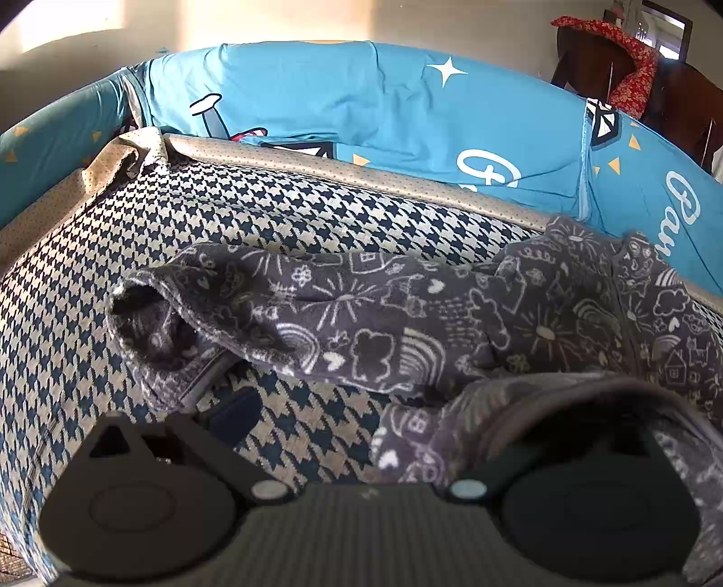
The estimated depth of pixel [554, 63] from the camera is 1.05 meters.
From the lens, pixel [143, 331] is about 0.19 meters away.
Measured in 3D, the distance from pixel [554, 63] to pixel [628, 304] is 1.50 meters.
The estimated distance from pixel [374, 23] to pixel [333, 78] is 0.60 meters.
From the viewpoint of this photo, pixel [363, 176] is 0.37 meters away.
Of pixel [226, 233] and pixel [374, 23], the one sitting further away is pixel [374, 23].
